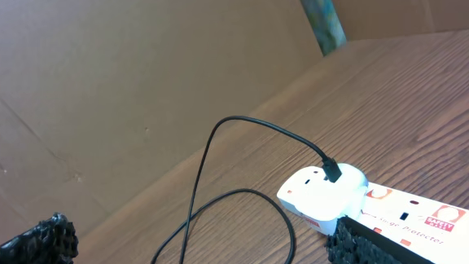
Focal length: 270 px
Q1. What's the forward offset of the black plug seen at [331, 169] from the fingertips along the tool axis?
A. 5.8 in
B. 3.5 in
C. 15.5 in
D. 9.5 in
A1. A

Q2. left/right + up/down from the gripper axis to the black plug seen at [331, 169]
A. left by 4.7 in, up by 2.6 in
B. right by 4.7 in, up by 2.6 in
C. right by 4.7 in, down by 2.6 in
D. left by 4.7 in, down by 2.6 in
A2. C

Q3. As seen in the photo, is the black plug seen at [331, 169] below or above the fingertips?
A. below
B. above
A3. B

